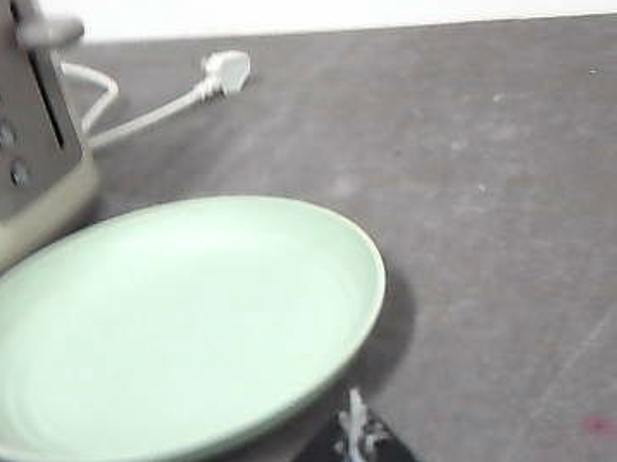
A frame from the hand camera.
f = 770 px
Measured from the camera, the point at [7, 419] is 12.6in away.
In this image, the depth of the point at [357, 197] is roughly 18.6in.
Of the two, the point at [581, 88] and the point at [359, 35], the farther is the point at [359, 35].
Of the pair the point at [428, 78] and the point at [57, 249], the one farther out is the point at [428, 78].
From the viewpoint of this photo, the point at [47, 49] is 16.2in away.
